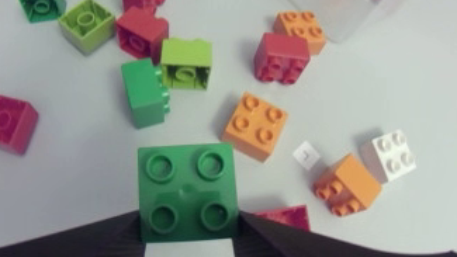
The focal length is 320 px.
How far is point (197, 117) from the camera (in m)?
0.212
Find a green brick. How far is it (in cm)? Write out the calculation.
Location: (186, 172)
Endpoints: (140, 196), (235, 190)
Size in pixels = √((235 - 140)² + (196 - 190)²) = 95 px
Physical size ≈ 2.9 cm
Depth = focal length · physical size / size in pixels = 320 · 2.9 / 95 = 9.8 cm
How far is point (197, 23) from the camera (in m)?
0.243
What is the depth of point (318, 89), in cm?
22.8
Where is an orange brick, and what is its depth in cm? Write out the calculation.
Location: (252, 134)
Endpoints: (243, 151), (267, 103)
Size in pixels = √((267 - 243)² + (151 - 103)²) = 54 px
Physical size ≈ 3.4 cm
Depth = focal length · physical size / size in pixels = 320 · 3.4 / 54 = 20.1 cm
